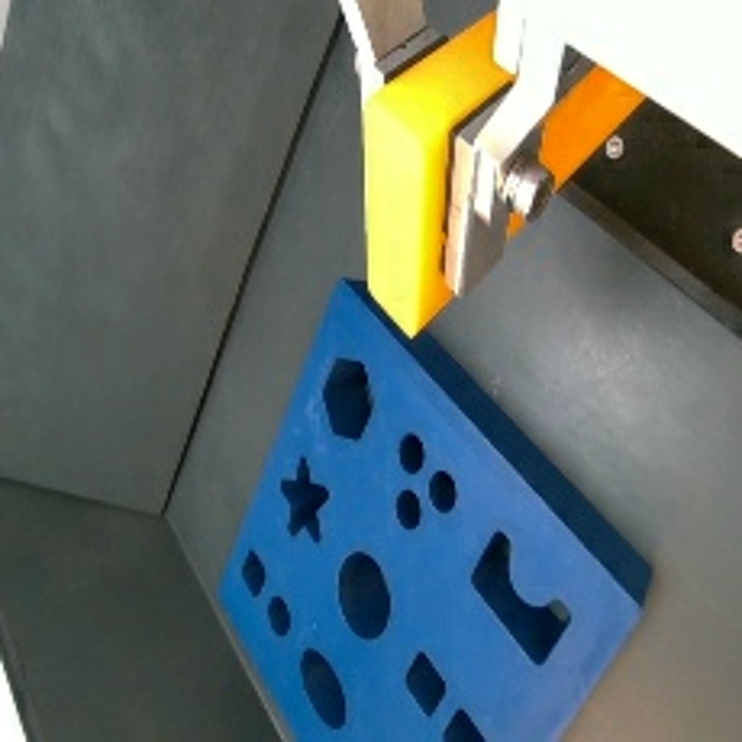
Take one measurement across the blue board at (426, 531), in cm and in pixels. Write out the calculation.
Physical size ≈ 24.1 cm
Edges: (267, 685), (525, 436)
Size in the image = √((525 - 267)² + (685 - 436)²) = 359 px
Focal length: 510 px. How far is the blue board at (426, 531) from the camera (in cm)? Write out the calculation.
Distance from the camera = focal length × physical size / size in the image = 510 × 24.1 / 359 = 34.2 cm
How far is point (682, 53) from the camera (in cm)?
6.5
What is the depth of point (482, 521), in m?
0.286
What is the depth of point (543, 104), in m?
0.100
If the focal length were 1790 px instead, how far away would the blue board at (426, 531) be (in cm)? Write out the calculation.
Distance from the camera = focal length × physical size / size in the image = 1790 × 24.1 / 359 = 120.2 cm
